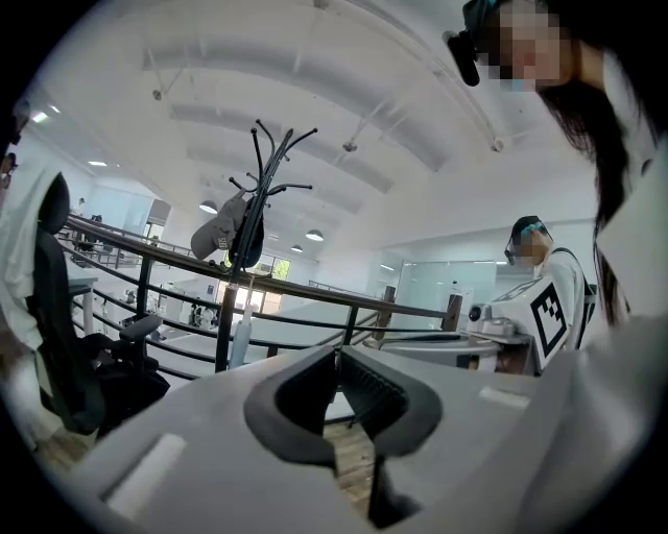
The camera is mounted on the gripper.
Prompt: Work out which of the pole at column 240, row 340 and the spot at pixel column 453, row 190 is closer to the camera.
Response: The pole at column 240, row 340

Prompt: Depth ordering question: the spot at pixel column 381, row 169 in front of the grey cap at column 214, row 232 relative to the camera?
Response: No

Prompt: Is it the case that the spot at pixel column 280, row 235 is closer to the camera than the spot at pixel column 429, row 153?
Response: No

